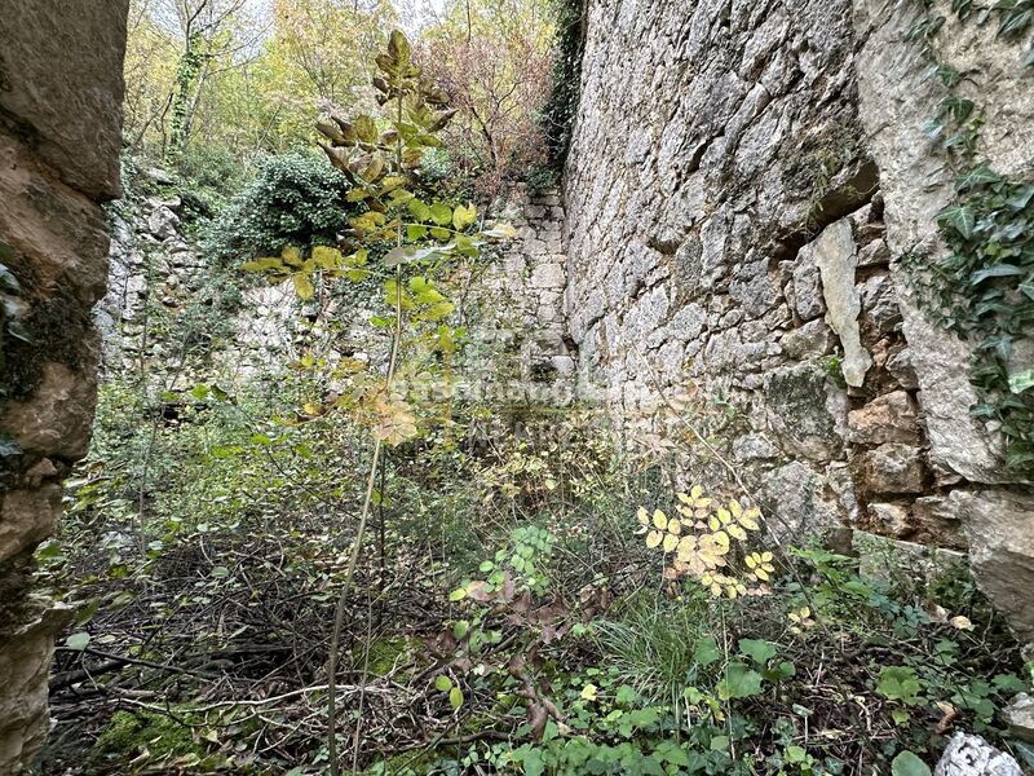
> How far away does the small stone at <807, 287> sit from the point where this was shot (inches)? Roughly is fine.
Approximately 85 inches.
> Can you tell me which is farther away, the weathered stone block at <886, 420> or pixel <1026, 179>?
That would be the weathered stone block at <886, 420>.
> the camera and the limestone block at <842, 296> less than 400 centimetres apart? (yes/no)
Yes.
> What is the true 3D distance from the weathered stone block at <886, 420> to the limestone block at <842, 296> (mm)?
Estimated: 488 millimetres.
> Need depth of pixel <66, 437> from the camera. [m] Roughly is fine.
1.18 metres from the camera.
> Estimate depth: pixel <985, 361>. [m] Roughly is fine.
Around 1.40 metres.
